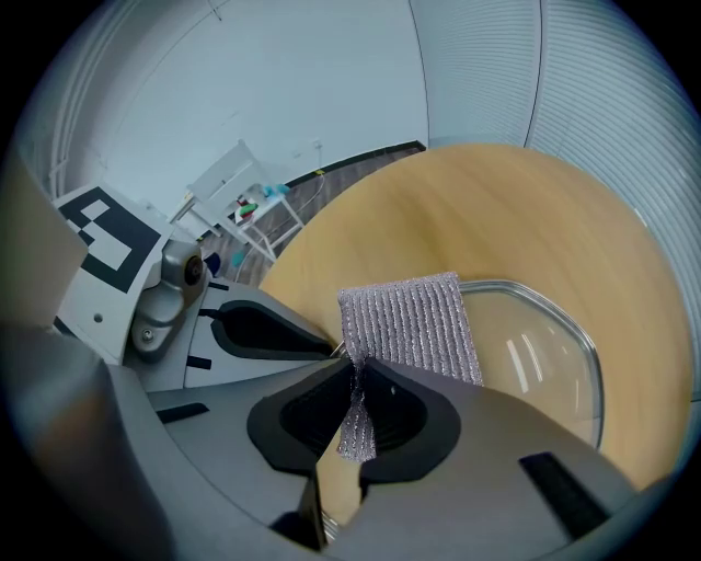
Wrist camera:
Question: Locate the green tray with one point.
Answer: No green tray in view, so I can't say.

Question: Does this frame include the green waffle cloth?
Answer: no

